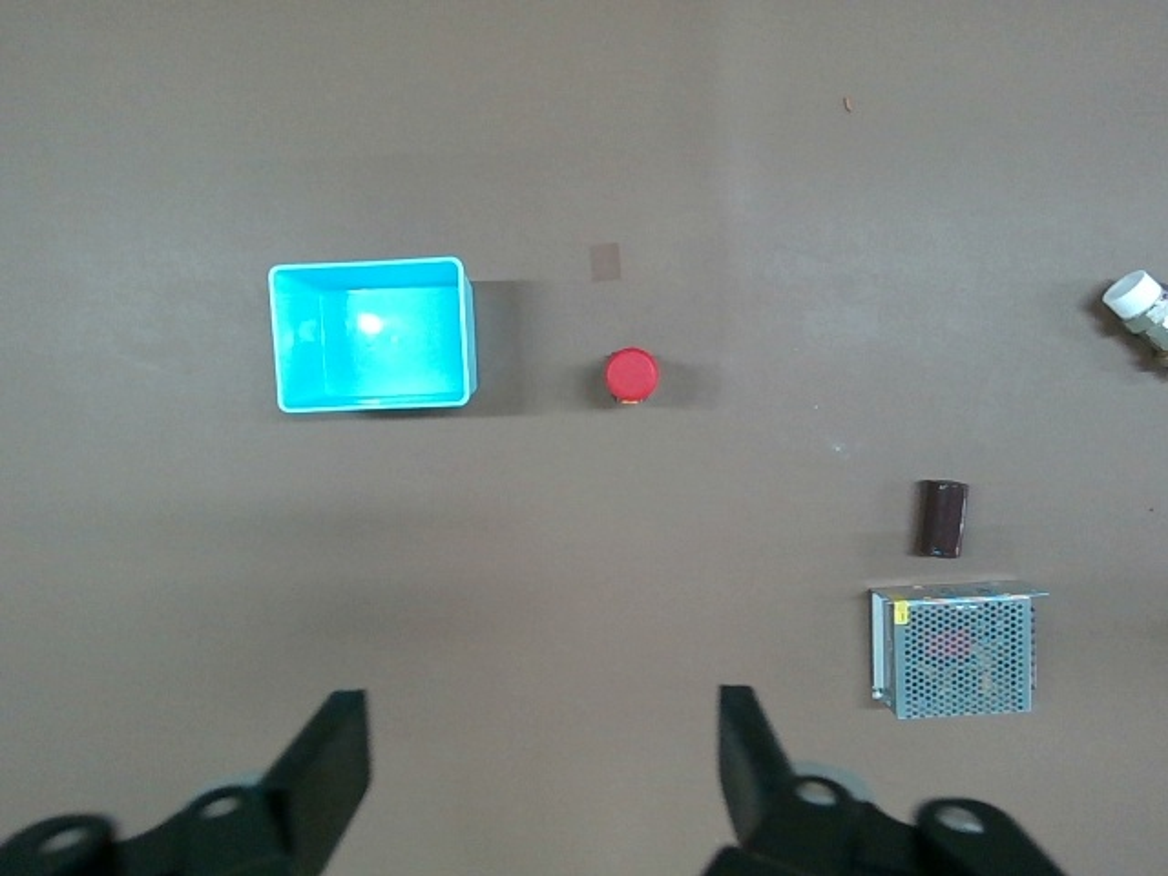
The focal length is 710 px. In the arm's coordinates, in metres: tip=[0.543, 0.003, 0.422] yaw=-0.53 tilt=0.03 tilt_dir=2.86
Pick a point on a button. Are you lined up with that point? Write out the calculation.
Button: at (630, 376)
Spot straight below the gripper: (595, 470)
Offset right in the image ~ 0.029 m
Offset up in the image ~ 0.077 m
Image right, in the arm's axes = (cos(yaw), sin(yaw)) = (cos(-0.53), sin(-0.53)) = (0.863, -0.506)
Image up, in the arm's axes = (-sin(yaw), cos(yaw)) = (0.506, 0.863)
Move = offset right * image right + offset up * image up = 0.029 * (0.863, -0.506) + 0.077 * (0.506, 0.863) = (0.064, 0.052) m
New position = tip + move = (0.543, 0.003) + (0.064, 0.052) = (0.607, 0.055) m
Length of the move = sqrt(0.064**2 + 0.052**2) = 0.082 m
Lined up (within 0.02 m)? 0.082 >= 0.02, so no
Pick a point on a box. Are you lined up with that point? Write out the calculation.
Box: at (466, 329)
Spot straight below the gripper: (595, 470)
Offset right in the image ~ -0.091 m
Offset up in the image ~ 0.114 m
Image right, in the arm's axes = (cos(yaw), sin(yaw)) = (cos(-0.53), sin(-0.53)) = (0.863, -0.506)
Image up, in the arm's axes = (-sin(yaw), cos(yaw)) = (0.506, 0.863)
Move = offset right * image right + offset up * image up = -0.091 * (0.863, -0.506) + 0.114 * (0.506, 0.863) = (-0.021, 0.144) m
New position = tip + move = (0.543, 0.003) + (-0.021, 0.144) = (0.522, 0.147) m
Length of the move = sqrt((-0.021)**2 + 0.144**2) = 0.146 m
Lined up (within 0.02 m)? 0.146 >= 0.02, so no
